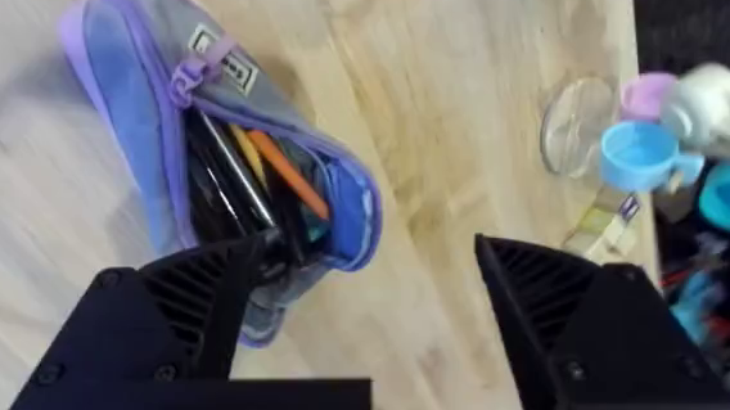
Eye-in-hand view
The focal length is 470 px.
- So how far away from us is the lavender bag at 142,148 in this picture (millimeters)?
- Somewhere near 243 millimeters.
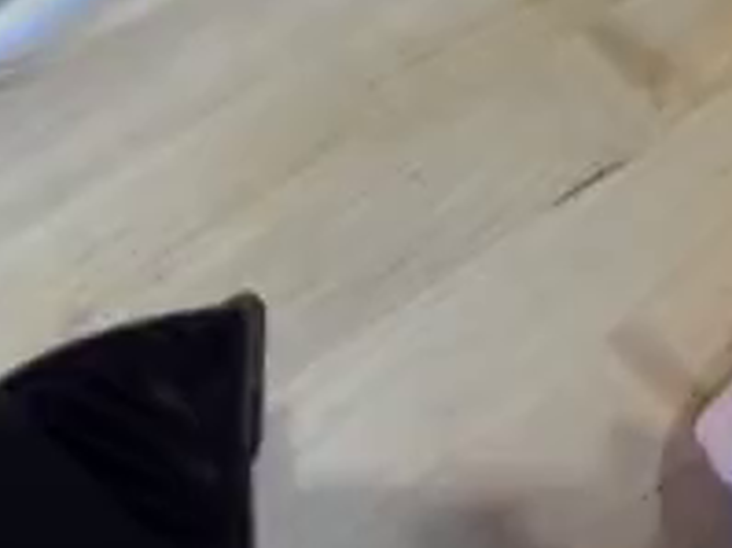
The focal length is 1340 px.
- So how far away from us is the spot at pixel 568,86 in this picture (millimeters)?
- Somewhere near 462 millimeters.
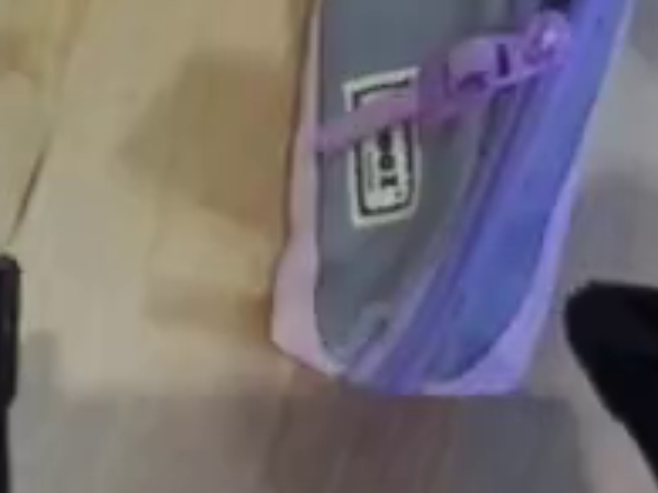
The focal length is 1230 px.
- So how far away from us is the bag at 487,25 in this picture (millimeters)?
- Somewhere near 301 millimeters.
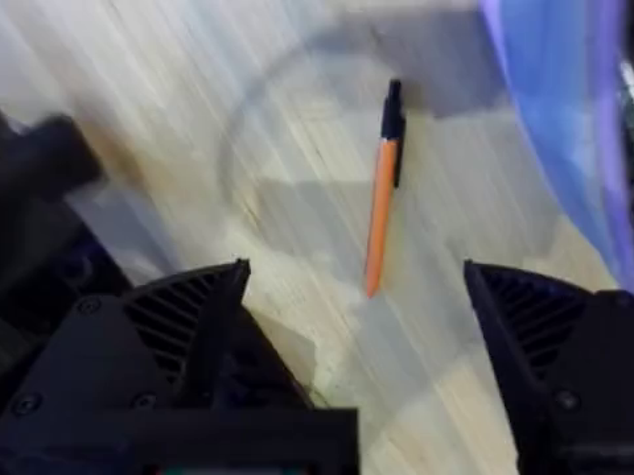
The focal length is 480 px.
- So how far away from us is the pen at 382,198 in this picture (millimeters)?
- Somewhere near 302 millimeters.
